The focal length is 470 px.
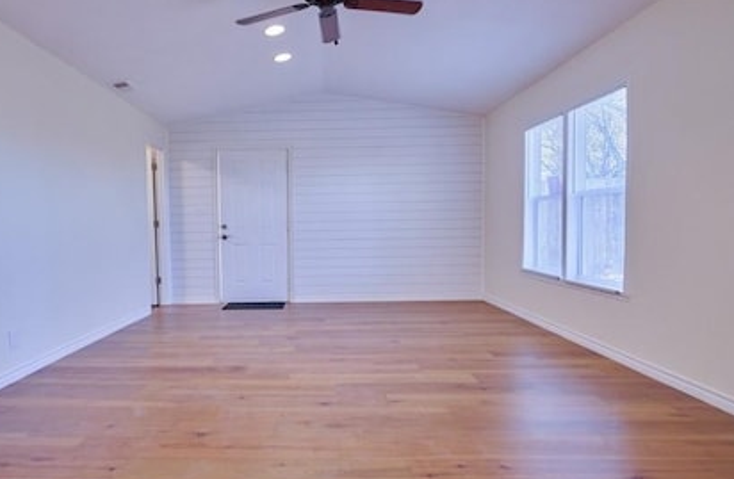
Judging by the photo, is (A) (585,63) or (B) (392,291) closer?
(A) (585,63)

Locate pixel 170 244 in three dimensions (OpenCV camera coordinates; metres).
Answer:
(-2.58, 0.07, 5.83)

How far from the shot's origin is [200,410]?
2473 mm

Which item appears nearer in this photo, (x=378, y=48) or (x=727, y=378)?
(x=727, y=378)

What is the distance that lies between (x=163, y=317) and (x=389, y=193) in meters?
3.17

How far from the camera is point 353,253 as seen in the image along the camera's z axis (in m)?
6.14

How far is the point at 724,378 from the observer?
2693mm

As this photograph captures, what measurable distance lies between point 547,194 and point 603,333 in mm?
1581

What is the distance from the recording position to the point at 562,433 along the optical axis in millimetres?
2348

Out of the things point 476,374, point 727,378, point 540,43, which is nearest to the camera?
point 727,378

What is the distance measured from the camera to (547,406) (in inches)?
106

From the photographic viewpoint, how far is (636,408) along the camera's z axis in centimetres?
269

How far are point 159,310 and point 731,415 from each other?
17.2 feet

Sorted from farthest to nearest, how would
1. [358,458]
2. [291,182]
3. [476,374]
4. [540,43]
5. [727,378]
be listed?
1. [291,182]
2. [540,43]
3. [476,374]
4. [727,378]
5. [358,458]

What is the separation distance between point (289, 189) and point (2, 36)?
11.7 feet

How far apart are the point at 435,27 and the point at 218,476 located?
3.43 metres

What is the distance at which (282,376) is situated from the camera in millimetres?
3082

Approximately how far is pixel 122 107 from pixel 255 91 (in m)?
1.48

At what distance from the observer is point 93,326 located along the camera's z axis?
3.94 meters

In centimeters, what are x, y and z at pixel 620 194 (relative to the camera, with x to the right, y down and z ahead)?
(184, -32, 369)

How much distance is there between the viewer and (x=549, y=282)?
4.64m

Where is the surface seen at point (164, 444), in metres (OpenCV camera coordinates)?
(-0.95, 0.96, 2.07)

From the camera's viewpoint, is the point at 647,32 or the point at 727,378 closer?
the point at 727,378
